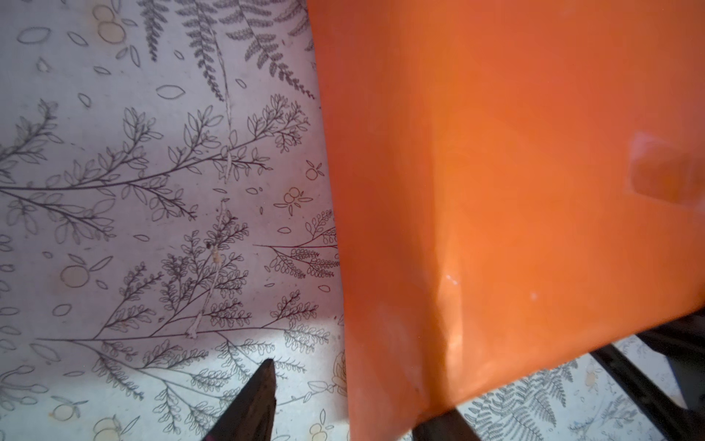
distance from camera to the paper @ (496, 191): 5.8cm
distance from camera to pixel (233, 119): 11.6cm
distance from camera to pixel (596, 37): 6.3cm
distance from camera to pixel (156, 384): 11.5cm
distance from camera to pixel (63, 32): 9.6cm
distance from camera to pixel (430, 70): 5.5cm
